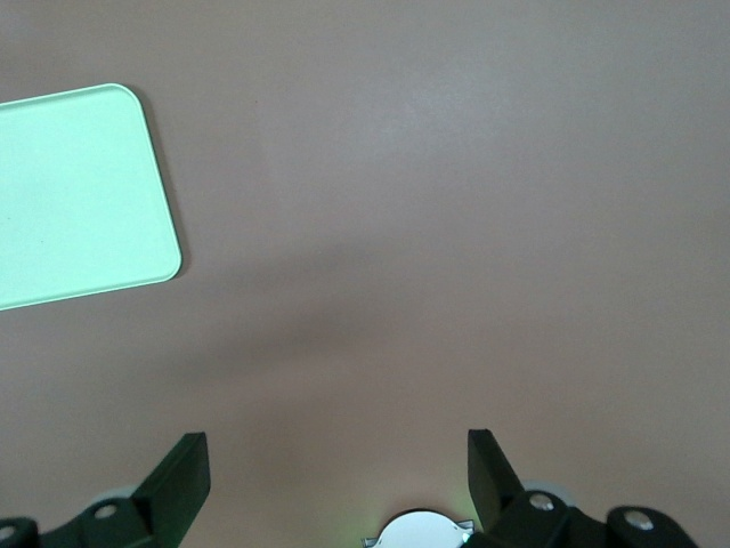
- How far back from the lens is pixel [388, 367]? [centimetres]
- Around 65.9 cm.
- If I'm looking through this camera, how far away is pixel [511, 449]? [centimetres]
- Around 69.1 cm.
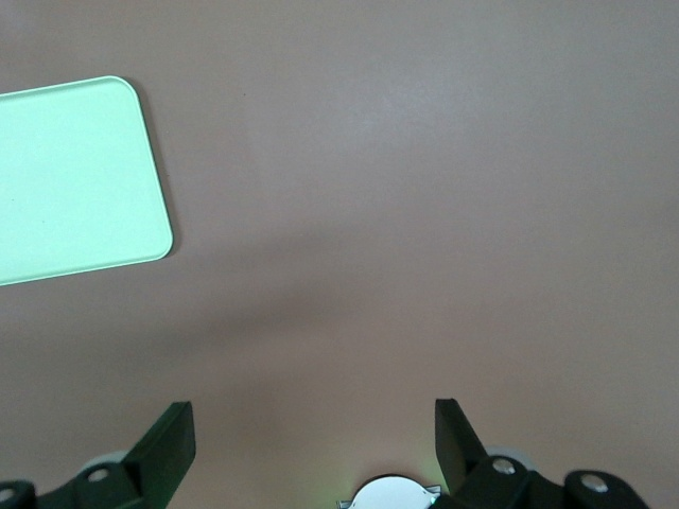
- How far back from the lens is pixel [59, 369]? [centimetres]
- Around 67.0 cm.
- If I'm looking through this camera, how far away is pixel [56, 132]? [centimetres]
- Around 58.5 cm.
